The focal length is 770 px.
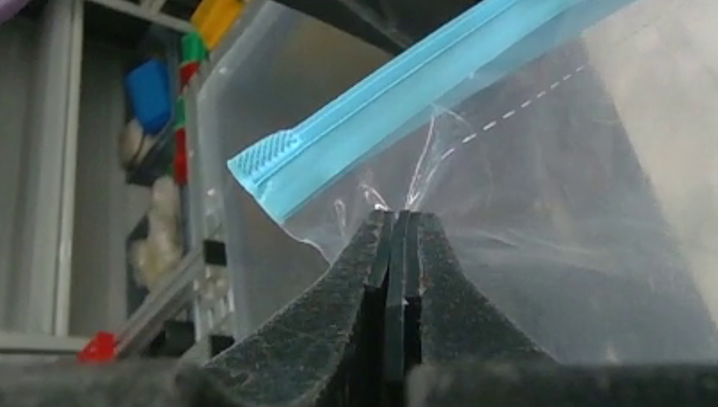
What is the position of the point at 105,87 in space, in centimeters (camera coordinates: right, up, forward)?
(-93.9, 43.8, 294.9)

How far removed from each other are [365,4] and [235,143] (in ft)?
2.467

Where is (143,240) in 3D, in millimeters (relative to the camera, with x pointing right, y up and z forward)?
(-683, -112, 2571)

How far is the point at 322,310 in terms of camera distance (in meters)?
0.094

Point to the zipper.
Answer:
(532, 20)

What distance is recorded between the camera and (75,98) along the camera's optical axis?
2485 mm

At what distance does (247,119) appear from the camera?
94.1 cm

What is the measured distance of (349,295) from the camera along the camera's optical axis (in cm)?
9.7

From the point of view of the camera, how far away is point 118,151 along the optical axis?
2.881 m

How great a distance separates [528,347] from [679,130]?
0.405 m

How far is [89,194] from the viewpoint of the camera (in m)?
2.711

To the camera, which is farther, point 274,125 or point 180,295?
point 180,295

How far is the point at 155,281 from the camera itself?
8.002 feet

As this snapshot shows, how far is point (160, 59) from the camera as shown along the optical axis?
2.915 metres

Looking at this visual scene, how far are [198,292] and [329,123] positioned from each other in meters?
0.786

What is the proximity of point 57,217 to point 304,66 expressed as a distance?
63.32 inches

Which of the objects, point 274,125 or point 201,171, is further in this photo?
point 201,171
